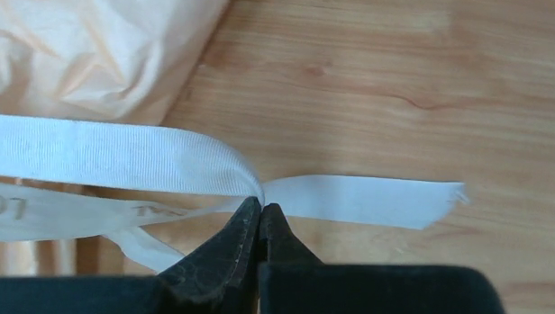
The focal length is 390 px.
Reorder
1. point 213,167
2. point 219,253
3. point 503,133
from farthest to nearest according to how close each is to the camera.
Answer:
point 503,133, point 213,167, point 219,253

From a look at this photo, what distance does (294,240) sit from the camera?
3.95 inches

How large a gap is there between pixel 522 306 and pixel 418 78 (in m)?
0.126

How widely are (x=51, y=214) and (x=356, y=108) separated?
0.524 feet

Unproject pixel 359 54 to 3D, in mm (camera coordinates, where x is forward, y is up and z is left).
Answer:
(209, 55, -44)

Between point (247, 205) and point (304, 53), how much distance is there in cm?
11.2

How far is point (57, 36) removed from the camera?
173mm

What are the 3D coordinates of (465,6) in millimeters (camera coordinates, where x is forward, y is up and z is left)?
(204, 80, -99)

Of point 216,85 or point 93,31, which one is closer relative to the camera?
point 93,31

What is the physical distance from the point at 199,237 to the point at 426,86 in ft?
0.482

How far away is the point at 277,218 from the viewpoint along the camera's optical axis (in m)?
0.118

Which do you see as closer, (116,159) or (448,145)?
(116,159)

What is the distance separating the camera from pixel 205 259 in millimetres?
86

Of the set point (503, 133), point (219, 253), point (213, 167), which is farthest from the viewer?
point (503, 133)

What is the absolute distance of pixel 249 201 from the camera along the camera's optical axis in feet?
0.454

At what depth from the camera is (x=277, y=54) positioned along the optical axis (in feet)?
0.704

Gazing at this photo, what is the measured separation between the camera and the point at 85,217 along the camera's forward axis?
7.33 inches

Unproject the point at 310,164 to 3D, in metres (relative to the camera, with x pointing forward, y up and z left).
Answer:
(0.208, -0.004, -0.018)

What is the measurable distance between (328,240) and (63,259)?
0.475 feet

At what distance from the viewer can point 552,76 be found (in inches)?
7.71

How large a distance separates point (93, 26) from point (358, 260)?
0.556 ft

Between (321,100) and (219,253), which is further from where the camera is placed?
(321,100)

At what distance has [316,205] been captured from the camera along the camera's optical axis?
0.206 metres
